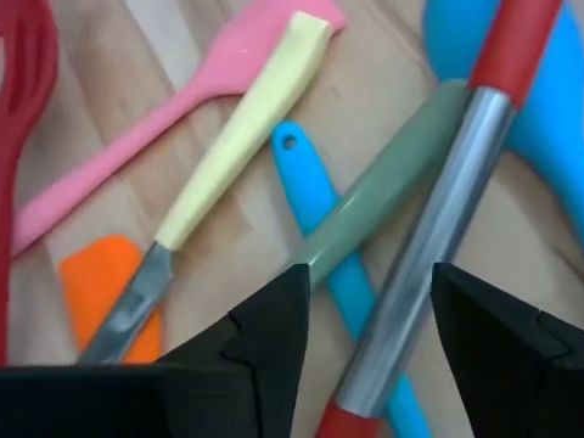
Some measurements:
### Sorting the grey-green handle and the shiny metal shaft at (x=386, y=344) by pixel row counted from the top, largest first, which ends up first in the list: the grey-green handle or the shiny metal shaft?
The shiny metal shaft.

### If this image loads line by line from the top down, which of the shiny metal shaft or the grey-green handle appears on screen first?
The grey-green handle.

